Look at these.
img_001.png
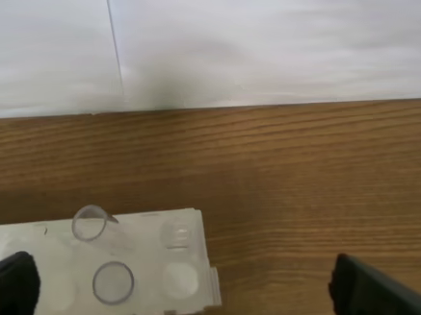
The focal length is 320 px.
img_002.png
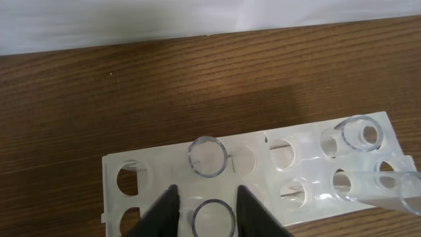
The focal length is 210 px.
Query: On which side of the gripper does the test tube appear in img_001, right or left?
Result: left
